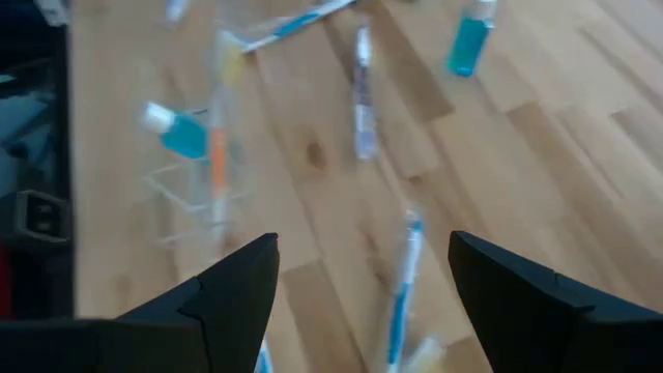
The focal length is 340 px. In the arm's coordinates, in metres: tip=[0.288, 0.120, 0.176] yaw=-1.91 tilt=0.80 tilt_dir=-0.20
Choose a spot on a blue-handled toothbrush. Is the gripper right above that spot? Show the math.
Blue-handled toothbrush: at (402, 285)
Where the gripper would land: (382, 302)
Error right in the image ≈ 0.017 m
Error up in the image ≈ 0.013 m
Image right, in the arm's axes = (cos(yaw), sin(yaw)) = (cos(-1.91), sin(-1.91)) = (-0.333, -0.943)
Image up, in the arm's axes = (-sin(yaw), cos(yaw)) = (0.943, -0.333)
Move = error right × image right + error up × image up = 0.017 × (-0.333, -0.943) + 0.013 × (0.943, -0.333) = (0.007, -0.020) m
New position = tip + move = (0.288, 0.120) + (0.007, -0.020) = (0.295, 0.100) m
Distance to move = √(0.007² + (-0.020)²) = 0.021 m
Lined up (within 0.02 m)? 0.021 ≥ 0.02, so no
